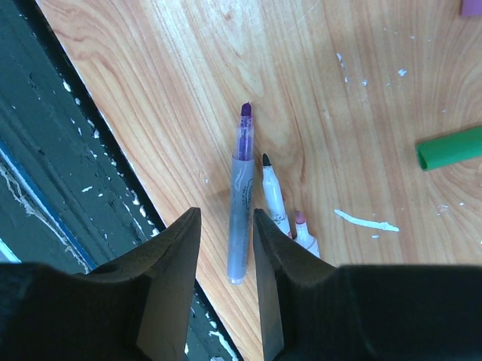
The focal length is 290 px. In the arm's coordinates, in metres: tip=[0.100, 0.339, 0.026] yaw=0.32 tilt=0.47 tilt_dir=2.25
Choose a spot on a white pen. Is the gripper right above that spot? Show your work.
White pen: pixel (273, 195)
Going straight down, the gripper lands at: (229, 209)
Gap right in the picture ≈ 0.022 m
Gap up in the picture ≈ 0.010 m
Picture right, in the arm's axes = (cos(yaw), sin(yaw)) = (cos(0.32), sin(0.32)) = (0.949, 0.315)
Picture up, in the arm's axes = (-sin(yaw), cos(yaw)) = (-0.315, 0.949)
Move = gap right · picture right + gap up · picture up = 0.022 · (0.949, 0.315) + 0.010 · (-0.315, 0.949) = (0.018, 0.016) m
New position = tip + move = (0.100, 0.339) + (0.018, 0.016) = (0.118, 0.355) m
Distance to move = √(0.018² + 0.016²) = 0.024 m
Lined up (within 0.02 m)? 0.024 ≥ 0.02, so no
